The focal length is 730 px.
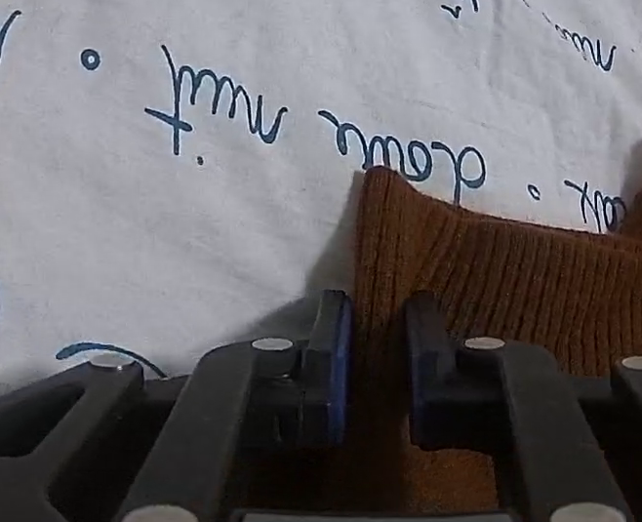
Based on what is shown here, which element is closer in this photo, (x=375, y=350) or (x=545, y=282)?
(x=375, y=350)

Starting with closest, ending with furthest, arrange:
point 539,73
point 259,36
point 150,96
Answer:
point 150,96
point 259,36
point 539,73

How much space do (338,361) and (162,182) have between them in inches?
2.46

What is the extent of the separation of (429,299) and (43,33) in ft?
0.328

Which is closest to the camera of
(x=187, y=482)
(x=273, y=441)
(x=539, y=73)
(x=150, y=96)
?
(x=187, y=482)

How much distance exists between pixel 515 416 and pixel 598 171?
15.6cm

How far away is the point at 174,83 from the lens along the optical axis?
0.160m

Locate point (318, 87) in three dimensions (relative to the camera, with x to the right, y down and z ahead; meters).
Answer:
(-0.001, -0.043, 0.181)

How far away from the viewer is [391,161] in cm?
18.2

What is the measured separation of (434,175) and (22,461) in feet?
0.449

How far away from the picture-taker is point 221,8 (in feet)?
0.574

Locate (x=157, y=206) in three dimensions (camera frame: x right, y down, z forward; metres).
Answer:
(-0.034, -0.011, 0.149)

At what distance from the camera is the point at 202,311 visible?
0.147m

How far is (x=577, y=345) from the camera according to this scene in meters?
0.168

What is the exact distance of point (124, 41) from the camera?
0.158 m

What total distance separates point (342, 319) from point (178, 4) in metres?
0.092

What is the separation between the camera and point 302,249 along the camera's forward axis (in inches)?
6.39

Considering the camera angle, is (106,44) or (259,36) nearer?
(106,44)

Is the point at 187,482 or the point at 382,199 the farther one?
the point at 382,199

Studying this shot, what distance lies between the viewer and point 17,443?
0.083 m

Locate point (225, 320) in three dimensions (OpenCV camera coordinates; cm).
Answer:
(-1.9, 1.2, 14.8)

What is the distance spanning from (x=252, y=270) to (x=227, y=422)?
7.4 centimetres

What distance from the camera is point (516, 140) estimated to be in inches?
8.09
